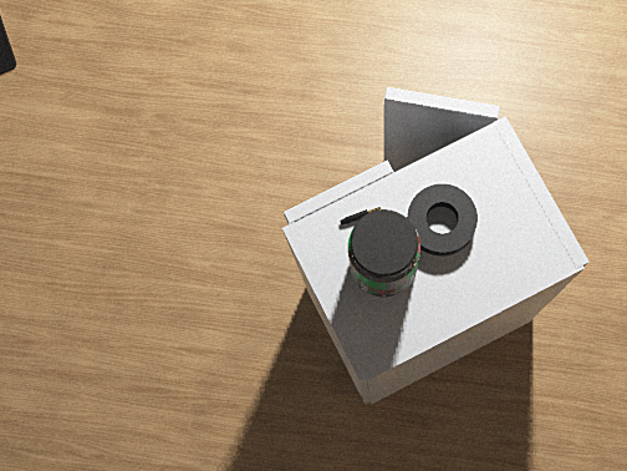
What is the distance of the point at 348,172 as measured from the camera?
144.9 cm

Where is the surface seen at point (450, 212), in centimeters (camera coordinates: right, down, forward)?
(13.8, -2.3, 103.3)

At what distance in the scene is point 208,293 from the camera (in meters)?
1.423

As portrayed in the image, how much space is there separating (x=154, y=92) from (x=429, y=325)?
661mm

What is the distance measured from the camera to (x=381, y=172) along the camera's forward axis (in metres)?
1.047

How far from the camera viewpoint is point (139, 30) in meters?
1.516

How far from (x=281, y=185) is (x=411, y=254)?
0.555 metres

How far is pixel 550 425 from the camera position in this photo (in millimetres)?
1355

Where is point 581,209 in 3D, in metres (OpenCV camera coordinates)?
(0.372, -0.035, 1.416)

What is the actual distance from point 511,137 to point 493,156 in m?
0.028

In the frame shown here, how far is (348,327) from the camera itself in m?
1.014

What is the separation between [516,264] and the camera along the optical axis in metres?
1.017

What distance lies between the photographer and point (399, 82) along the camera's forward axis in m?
1.473

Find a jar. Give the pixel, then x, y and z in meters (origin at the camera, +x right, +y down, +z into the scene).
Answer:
(383, 253), at (0.063, 0.016, 0.920)

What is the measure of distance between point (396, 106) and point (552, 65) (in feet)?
1.565
